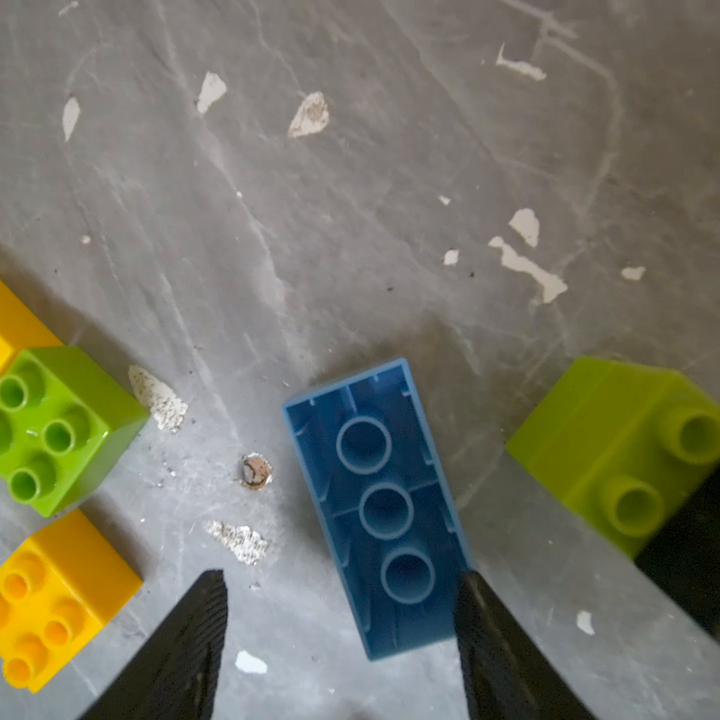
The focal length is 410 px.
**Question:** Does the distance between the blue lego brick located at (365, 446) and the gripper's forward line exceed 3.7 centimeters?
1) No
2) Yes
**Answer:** 1)

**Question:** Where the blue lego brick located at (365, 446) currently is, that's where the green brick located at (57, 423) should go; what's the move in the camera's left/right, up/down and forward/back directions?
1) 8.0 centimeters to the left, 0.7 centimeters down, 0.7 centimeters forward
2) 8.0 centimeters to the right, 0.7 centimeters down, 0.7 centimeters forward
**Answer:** 2)

